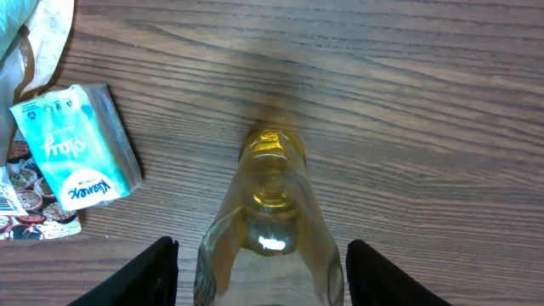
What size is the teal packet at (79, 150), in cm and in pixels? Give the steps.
Real size ≈ 7.5 cm
Endpoints: (56, 91), (101, 204)
Size in the image = √((101 - 56)² + (204 - 91)²) = 122 px
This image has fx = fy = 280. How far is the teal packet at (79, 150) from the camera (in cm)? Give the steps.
Depth = focal length · real size / size in the image = 280 · 7.5 / 122 = 17.2 cm
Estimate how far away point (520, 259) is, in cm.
21.4
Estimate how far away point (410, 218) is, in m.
0.207
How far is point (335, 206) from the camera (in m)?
0.206
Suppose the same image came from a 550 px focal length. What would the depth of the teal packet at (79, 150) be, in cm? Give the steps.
Depth = focal length · real size / size in the image = 550 · 7.5 / 122 = 33.8 cm
